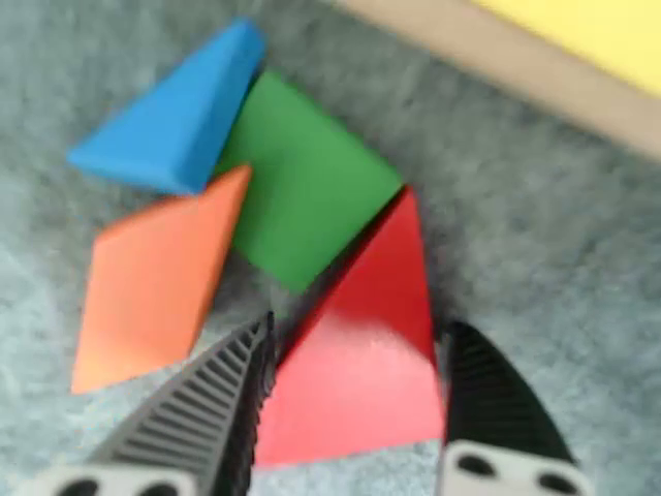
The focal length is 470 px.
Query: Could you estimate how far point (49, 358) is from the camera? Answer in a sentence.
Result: Relative to the camera, point (49, 358) sits at a depth of 5 inches.
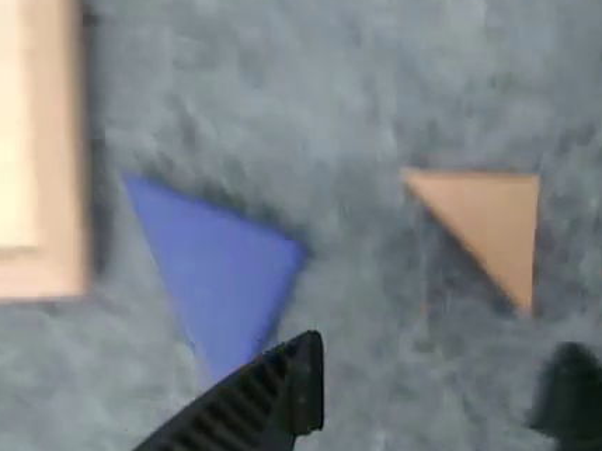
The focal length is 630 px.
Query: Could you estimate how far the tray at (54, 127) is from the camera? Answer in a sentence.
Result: Relative to the camera, the tray at (54, 127) sits at a depth of 6 inches.
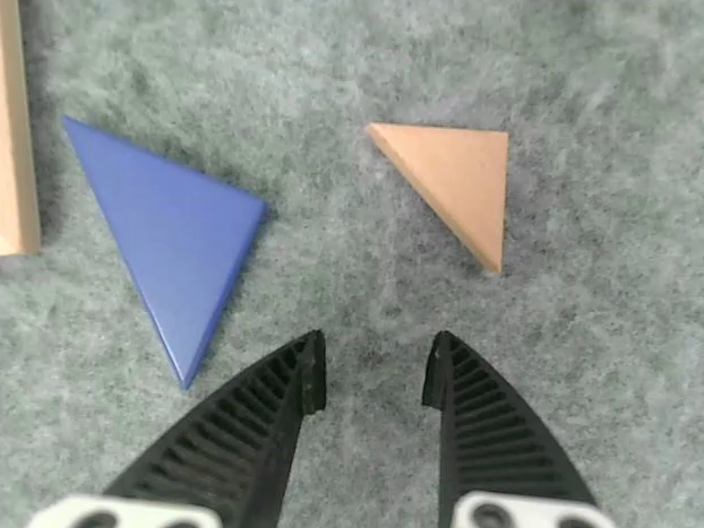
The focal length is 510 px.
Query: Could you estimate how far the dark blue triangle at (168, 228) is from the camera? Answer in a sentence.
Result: Relative to the camera, the dark blue triangle at (168, 228) sits at a depth of 5 inches.
